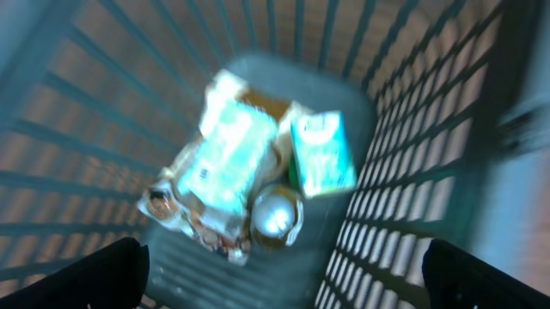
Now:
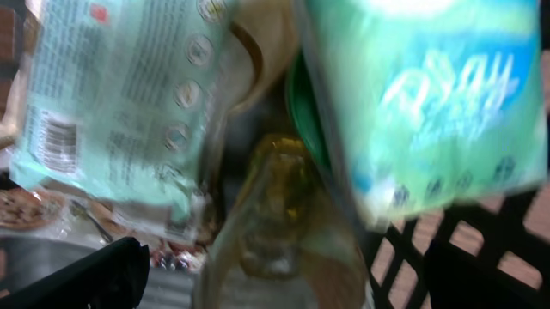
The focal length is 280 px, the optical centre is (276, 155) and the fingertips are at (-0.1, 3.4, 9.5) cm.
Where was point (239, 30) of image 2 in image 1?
[274, 149]
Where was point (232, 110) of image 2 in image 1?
[266, 175]
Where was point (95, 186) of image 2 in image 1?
[207, 197]
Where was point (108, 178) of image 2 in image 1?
[214, 193]
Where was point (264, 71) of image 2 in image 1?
[281, 162]
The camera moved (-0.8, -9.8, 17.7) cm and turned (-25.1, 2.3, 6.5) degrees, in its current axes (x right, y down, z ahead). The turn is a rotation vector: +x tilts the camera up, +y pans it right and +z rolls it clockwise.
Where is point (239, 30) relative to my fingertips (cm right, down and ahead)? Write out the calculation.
Match in image 1: (274, 149)
Lens distortion: small, but there's too little parallax to triangulate reliably
Depth by eye ≈ 14.8 cm
Right of the camera = (x − centre x) × depth ÷ focal length = (239 − 276) × 14.8 ÷ 280 = -2.0 cm
Down from the camera = (y − centre y) × depth ÷ focal length = (30 − 155) × 14.8 ÷ 280 = -6.6 cm
Offset = (right, down, depth) − fingertips = (-2.0, -6.6, 14.8) − (-0.1, 3.4, 9.5) = (-1.9, -10.0, 5.3) cm
Would closing now pinch that exact spot? no
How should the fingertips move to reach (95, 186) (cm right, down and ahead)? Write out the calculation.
Match in image 1: (207, 197)
Lens distortion: small
Corrected for the turn = (207, 197) rotated by (25.1, -2.3, -6.5) degrees = (191, 80)
Disparity in y = 80 − 186 = -106 px
Pixels from centre = 80 − 155 = -75 px
Depth = (focal length × move down − pixels from centre × move ahead) ÷ disparity = (280 × (-9.8) − (-75) × 17.7) ÷ (-106) = (-2744 − (-1327.5)) ÷ (-106) = -1416.5 ÷ (-106) = 13.4 cm
Right of the camera = (x − centre x) × depth ÷ focal length = (95 − 276) × 13.4 ÷ 280 = -8.7 cm
Down from the camera = (y − centre y) × depth ÷ focal length = (186 − 155) × 13.4 ÷ 280 = 1.5 cm
Offset = (right, down, depth) − fingertips = (-8.7, 1.5, 13.4) − (-0.1, 3.4, 9.5) = (-8.6, -1.9, 3.9) cm
Would closing now pinch that exact spot? no
